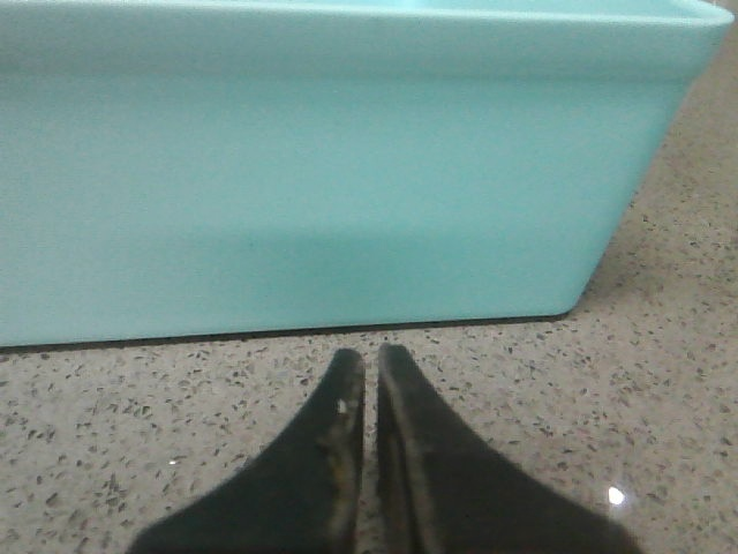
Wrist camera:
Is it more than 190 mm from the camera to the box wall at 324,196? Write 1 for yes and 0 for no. 0
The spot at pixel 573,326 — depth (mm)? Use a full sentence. The camera sees the spot at pixel 573,326 at a depth of 202 mm.
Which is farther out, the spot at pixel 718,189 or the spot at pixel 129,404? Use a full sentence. Of the spot at pixel 718,189 and the spot at pixel 129,404, the one sitting further away is the spot at pixel 718,189.
